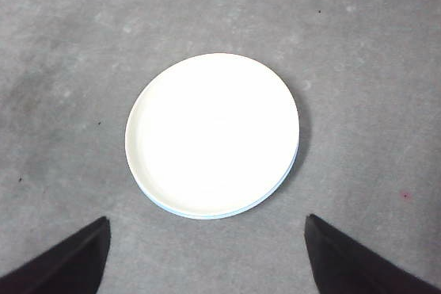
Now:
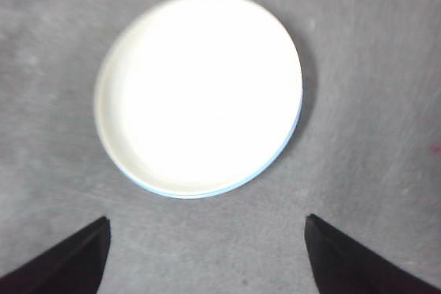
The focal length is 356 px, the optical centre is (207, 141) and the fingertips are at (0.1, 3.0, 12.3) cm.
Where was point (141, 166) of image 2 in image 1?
[158, 189]
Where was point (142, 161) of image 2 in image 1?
[160, 186]
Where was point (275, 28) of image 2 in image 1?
[277, 84]
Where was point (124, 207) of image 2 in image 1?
[140, 225]
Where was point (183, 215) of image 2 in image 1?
[192, 235]
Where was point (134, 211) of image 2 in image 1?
[149, 229]
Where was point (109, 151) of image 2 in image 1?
[132, 172]
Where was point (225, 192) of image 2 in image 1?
[230, 216]
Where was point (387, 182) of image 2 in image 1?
[364, 219]
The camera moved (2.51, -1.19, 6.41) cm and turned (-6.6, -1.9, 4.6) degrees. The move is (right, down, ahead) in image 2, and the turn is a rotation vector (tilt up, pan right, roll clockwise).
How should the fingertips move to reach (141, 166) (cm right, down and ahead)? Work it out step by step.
Match in image 1: (158, 189)
Lens distortion: small
Corrected for the turn = (158, 189) rotated by (6.6, 1.9, -4.6) degrees = (173, 151)
Disparity in x = 173 - 141 = 32 px
Pixels from centre = 173 - 207 = -34 px
Depth = (focal length * move right - pixels from centre * move ahead) / disparity = (356 * 2.51 - (-34) * 6.41) / 32 = (893.56 - (-217.94)) / 32 = 1111.5 / 32 = 34.7 cm
Right of the camera = (x - centre x) * depth / focal length = (141 - 207) * 34.7 / 356 = -6.4 cm
Down from the camera = (y - centre y) * depth / focal length = (166 - 141) * 34.7 / 356 = 2.4 cm
From the fingertips = (right, down, depth) - fingertips = (-6.4, 2.4, 34.7) - (0.1, 3.0, 12.3) = (-6.5, -0.6, 22.4) cm
Between the fingers? no
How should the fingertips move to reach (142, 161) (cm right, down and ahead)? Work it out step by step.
Match in image 1: (160, 186)
Lens distortion: small
Corrected for the turn = (160, 186) rotated by (6.6, 1.9, -4.6) degrees = (174, 148)
Disparity in x = 174 - 142 = 32 px
Pixels from centre = 174 - 207 = -33 px
Depth = (focal length * move right - pixels from centre * move ahead) / disparity = (356 * 2.51 - (-33) * 6.41) / 32 = (893.56 - (-211.53)) / 32 = 1105.09 / 32 = 34.5 cm
Right of the camera = (x - centre x) * depth / focal length = (142 - 207) * 34.5 / 356 = -6.3 cm
Down from the camera = (y - centre y) * depth / focal length = (161 - 141) * 34.5 / 356 = 1.9 cm
From the fingertips = (right, down, depth) - fingertips = (-6.3, 1.9, 34.5) - (0.1, 3.0, 12.3) = (-6.4, -1.1, 22.2) cm
Between the fingers? no
